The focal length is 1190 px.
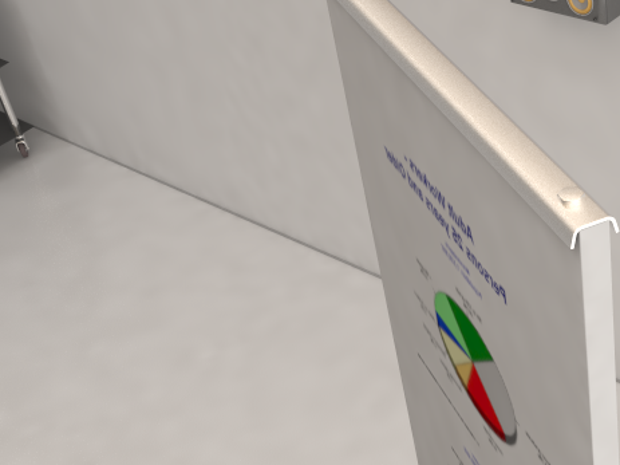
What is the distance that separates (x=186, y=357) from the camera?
4.28 metres

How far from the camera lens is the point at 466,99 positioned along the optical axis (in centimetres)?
114

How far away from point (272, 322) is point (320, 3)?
3.83 feet

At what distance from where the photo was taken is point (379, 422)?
3809 mm

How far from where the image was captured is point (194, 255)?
189 inches

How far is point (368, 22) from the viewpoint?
52.2 inches

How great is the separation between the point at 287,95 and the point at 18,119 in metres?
1.92

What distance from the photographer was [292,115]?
4320 mm

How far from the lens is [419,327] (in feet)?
5.29

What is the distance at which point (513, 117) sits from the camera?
3.49 meters

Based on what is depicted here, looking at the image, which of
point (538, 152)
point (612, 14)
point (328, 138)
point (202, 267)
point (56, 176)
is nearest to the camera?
point (538, 152)

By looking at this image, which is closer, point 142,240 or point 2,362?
point 2,362

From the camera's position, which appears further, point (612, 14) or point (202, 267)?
point (202, 267)

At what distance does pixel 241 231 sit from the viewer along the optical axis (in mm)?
4883

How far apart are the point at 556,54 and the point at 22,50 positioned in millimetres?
3088

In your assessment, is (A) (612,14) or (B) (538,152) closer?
(B) (538,152)

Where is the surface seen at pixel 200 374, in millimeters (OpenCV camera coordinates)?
(-380, 496, 4188)

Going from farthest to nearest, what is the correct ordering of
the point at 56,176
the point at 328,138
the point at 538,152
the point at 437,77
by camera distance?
the point at 56,176 > the point at 328,138 > the point at 437,77 > the point at 538,152

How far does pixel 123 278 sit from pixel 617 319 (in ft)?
6.70

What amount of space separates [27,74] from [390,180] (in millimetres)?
4482

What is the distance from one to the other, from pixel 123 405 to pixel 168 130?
135 centimetres

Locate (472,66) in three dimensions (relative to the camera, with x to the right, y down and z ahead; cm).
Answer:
(48, -49, 351)

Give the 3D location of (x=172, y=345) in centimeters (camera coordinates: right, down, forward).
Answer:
(-49, 41, 436)
